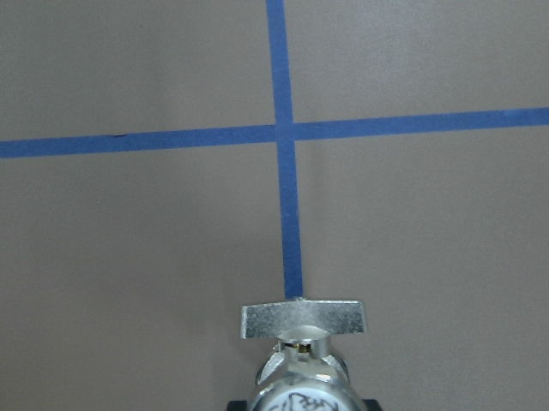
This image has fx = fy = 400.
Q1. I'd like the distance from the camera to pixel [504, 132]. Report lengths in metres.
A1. About 0.221m

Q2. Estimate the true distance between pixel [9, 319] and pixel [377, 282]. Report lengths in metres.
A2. About 0.206m

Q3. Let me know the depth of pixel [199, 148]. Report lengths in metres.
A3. About 0.225m

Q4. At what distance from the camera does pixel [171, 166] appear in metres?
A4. About 0.225m

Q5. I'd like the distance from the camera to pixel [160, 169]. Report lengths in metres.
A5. About 0.225m

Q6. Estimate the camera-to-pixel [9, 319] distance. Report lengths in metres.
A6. About 0.222m

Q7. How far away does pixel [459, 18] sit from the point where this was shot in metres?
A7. About 0.225m

